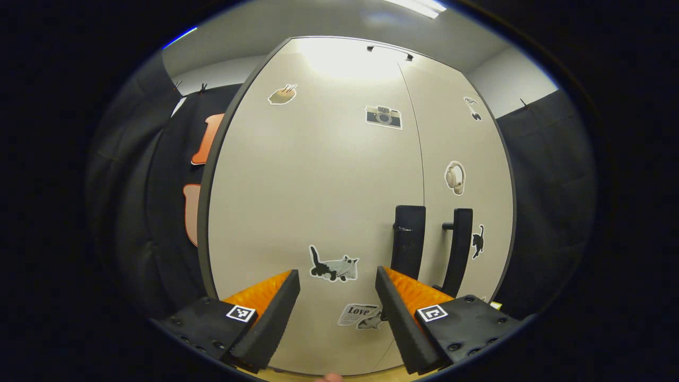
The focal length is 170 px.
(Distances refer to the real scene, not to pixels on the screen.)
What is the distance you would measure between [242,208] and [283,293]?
0.115m

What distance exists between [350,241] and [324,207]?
0.049m

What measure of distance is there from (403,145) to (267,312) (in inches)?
9.17

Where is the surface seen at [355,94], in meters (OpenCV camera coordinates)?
(0.025, -0.168, 0.210)

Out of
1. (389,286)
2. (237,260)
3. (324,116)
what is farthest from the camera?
(324,116)

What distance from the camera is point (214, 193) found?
0.535 ft

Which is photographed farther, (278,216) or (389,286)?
(278,216)

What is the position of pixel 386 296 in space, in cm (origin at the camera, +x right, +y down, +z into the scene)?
(3.5, 8.5, 10.1)

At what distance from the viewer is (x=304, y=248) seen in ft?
0.542

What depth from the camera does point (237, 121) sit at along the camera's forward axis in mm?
183

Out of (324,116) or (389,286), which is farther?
(324,116)

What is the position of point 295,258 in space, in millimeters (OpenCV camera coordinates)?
(-46, 76, 162)

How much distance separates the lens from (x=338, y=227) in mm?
173

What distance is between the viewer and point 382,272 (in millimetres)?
131

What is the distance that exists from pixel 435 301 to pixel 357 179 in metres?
0.151

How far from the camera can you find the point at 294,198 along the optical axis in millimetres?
174

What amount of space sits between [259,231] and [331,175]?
4.09 inches

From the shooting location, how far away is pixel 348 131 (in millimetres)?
195

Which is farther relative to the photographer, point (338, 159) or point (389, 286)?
point (338, 159)

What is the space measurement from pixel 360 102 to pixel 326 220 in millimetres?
188

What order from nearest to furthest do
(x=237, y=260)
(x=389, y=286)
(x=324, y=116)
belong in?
1. (x=389, y=286)
2. (x=237, y=260)
3. (x=324, y=116)

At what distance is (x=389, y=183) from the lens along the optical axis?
0.610 ft

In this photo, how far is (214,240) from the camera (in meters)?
0.154
